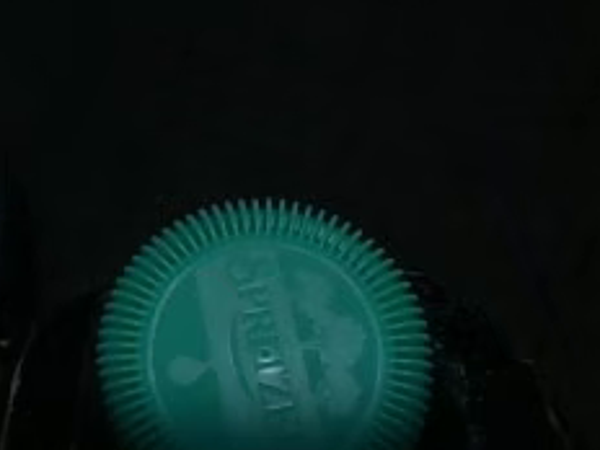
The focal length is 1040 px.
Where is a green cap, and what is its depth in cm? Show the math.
Location: (262, 334)
Endpoints: (99, 371), (430, 371)
Apparent size = 430 − 99 = 331 px
True size ≈ 2.6 cm
Depth = focal length × true size ÷ apparent size = 1040 × 2.6 ÷ 331 = 8.2 cm
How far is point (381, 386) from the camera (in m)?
0.080
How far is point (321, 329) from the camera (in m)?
0.081
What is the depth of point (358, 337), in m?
0.081
